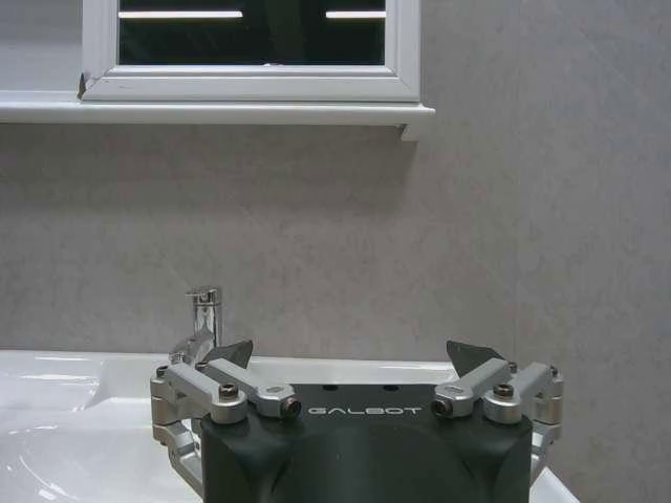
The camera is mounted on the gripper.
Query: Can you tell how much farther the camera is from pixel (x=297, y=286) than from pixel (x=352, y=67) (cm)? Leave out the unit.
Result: 11.1
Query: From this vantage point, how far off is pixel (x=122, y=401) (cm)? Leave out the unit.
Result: 64.0
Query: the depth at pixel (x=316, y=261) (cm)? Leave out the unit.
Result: 67.3
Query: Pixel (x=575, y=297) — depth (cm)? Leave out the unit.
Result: 66.0
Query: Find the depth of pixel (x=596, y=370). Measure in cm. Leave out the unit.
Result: 65.9
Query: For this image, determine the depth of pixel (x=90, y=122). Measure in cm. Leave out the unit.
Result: 63.1
